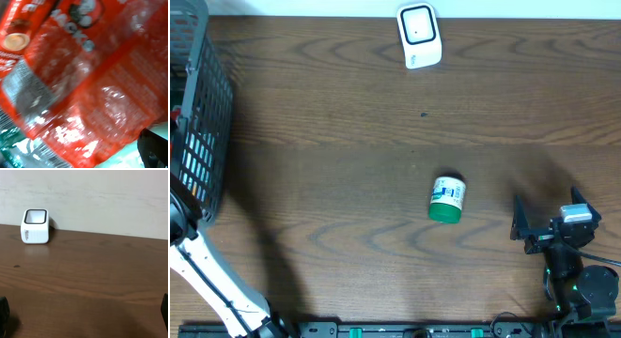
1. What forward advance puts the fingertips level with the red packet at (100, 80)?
Roughly 1.0 centimeters.
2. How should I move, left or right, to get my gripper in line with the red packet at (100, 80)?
For the red packet at (100, 80), it's right.
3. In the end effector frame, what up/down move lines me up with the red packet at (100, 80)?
Approximately 3.5 centimeters up.
